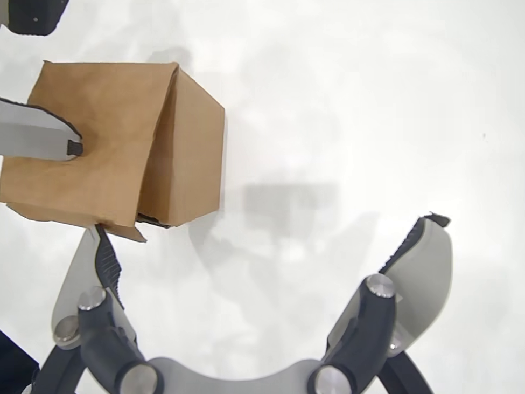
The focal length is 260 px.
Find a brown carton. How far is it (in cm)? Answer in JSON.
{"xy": [151, 130], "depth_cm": 10.7}
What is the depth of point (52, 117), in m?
0.098
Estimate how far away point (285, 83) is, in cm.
18.5
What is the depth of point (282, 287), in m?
0.206
